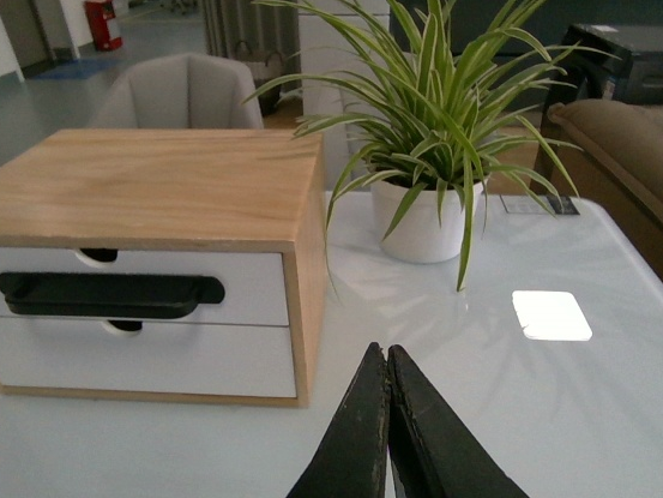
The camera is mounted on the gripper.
Next: depth of point (586, 360) minus depth of point (601, 450). No need to be exact.
In this image, point (586, 360) is behind point (601, 450) by roughly 4 inches.

What's the range from the camera to point (187, 76)? No need to be exact.
From the lens, point (187, 76) is about 49 inches away.

Looking at this photo, what's the depth of point (30, 367)? No need to be exact.
The picture puts point (30, 367) at a depth of 20 inches.

What distance separates point (570, 359) from the camera? No need to be exact.
In camera coordinates, point (570, 359) has a depth of 22 inches.

Which object, point (172, 265) or point (77, 160), has more distance to the camera?
Measured from the camera, the farther of point (172, 265) and point (77, 160) is point (77, 160).

